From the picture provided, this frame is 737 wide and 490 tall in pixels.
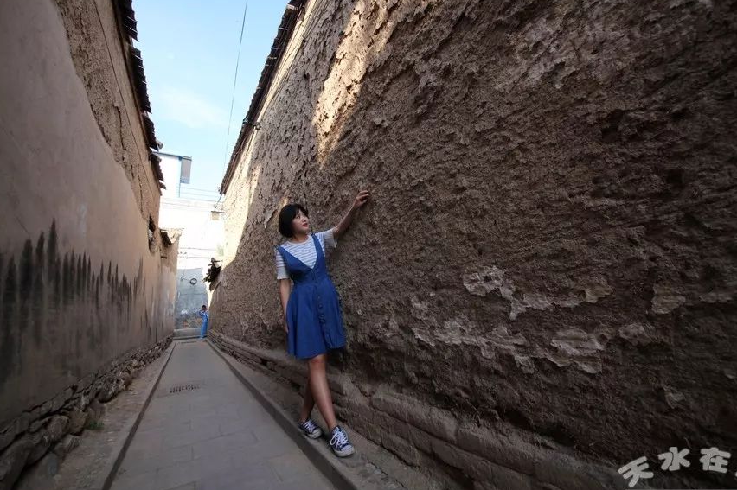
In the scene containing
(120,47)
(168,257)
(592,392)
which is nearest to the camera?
(592,392)

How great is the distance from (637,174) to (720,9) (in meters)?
0.47

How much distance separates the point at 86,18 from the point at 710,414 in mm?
4569

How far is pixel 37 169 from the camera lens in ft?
6.43

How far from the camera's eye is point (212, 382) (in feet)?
17.5

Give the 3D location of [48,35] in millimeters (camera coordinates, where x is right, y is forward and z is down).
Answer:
(-1987, 2085, -1308)

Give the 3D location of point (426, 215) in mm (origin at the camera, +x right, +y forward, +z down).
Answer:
(322, 1959, -169)

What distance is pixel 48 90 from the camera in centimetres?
208

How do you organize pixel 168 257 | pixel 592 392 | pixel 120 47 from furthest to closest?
pixel 168 257 > pixel 120 47 > pixel 592 392

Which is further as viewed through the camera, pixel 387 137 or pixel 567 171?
pixel 387 137

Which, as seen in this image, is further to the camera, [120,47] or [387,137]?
[120,47]

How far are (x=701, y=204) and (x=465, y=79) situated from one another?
1134 millimetres

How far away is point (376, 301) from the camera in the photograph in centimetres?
234

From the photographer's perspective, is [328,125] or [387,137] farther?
[328,125]

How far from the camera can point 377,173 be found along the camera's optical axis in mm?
2392

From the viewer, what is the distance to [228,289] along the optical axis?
962 centimetres

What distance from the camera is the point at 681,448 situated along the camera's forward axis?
3.32 feet

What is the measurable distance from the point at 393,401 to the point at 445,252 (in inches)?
37.4

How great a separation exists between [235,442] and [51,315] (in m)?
1.62

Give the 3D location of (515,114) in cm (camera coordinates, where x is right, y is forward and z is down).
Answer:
(63, 150, -57)

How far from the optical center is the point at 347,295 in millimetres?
2689

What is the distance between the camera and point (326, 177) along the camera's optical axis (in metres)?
3.20

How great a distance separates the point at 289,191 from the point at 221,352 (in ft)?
20.8
